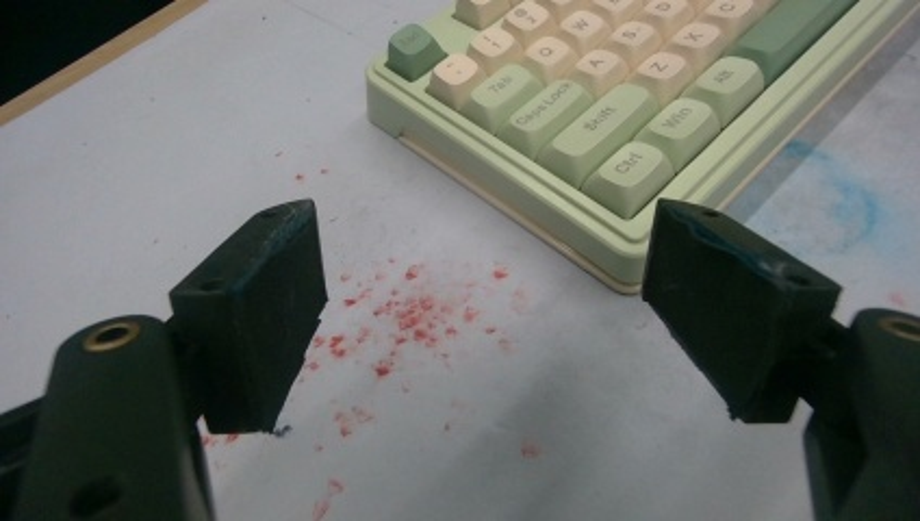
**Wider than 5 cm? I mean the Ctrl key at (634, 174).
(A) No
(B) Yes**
A

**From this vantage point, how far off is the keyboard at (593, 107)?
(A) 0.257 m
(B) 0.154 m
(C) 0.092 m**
B

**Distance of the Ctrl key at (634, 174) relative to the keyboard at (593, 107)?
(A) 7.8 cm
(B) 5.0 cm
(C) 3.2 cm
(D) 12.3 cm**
C

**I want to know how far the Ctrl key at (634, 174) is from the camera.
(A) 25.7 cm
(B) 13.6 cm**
B

